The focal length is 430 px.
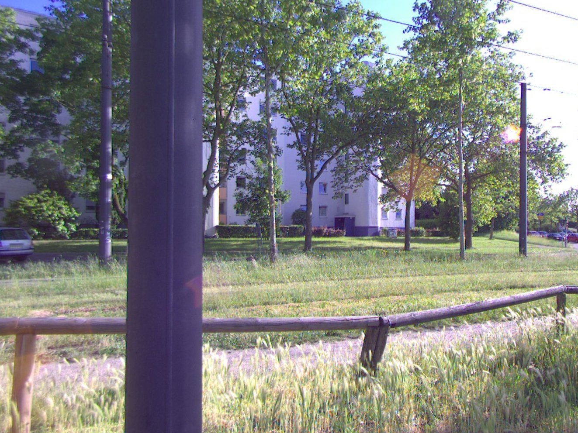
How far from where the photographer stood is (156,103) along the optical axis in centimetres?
191

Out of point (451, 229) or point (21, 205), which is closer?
point (21, 205)

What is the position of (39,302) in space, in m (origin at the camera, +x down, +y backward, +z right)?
(1.45, -7.99, -4.30)

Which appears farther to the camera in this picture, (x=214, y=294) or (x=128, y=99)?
(x=214, y=294)

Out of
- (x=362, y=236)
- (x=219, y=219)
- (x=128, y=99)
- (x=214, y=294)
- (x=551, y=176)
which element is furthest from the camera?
(x=219, y=219)

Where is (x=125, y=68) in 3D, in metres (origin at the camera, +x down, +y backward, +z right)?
(-0.59, -1.89, -0.67)

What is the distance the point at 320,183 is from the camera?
2155 inches

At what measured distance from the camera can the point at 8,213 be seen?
3395cm

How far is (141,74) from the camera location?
73.0 inches

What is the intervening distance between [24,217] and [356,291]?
3362 cm

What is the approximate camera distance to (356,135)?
2966 cm

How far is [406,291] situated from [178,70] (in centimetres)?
773

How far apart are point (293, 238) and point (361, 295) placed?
2783 cm

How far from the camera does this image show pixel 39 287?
9686 mm

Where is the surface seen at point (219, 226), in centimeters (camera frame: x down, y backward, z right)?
(94, -4132, -636)

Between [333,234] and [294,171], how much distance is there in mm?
11504

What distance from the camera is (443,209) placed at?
154ft

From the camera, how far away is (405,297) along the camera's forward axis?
26.3 ft

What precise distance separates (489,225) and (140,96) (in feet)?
187

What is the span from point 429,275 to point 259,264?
5702 mm

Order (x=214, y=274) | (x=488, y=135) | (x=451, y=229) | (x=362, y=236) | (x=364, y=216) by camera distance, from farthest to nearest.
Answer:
(x=364, y=216), (x=451, y=229), (x=362, y=236), (x=488, y=135), (x=214, y=274)

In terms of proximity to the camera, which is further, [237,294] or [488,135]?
[488,135]

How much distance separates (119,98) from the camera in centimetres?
193
